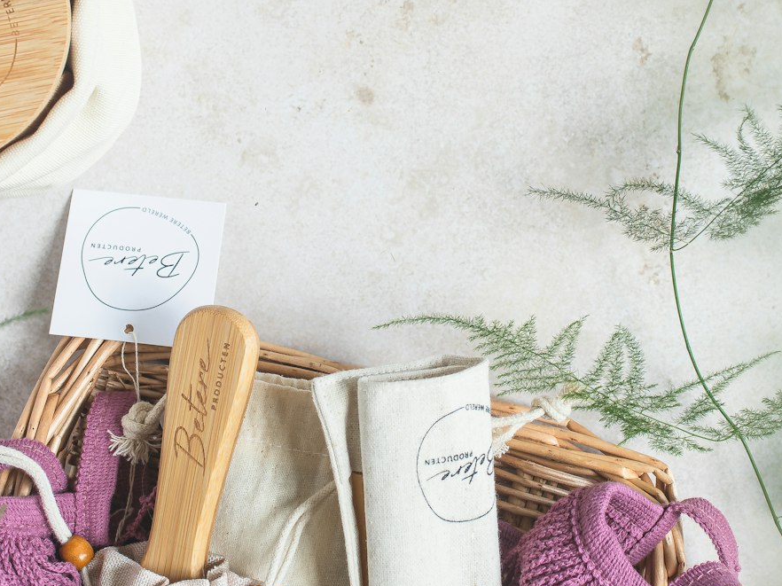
Check whether the width of the paper hang tag is under 12 centimetres. (yes/no) yes
From this vantage point, how far off is the paper hang tag? Answer in a sentence. Seen from the camera, the paper hang tag lies at a depth of 60.2 centimetres.
Taking depth into account, what's the distance between the green fern frond seen at 617,383 and the paper hang tag seen at 135,265? Answer in a sentence. A string stretched from the green fern frond seen at 617,383 to the paper hang tag seen at 135,265 would measure 23.7 centimetres.
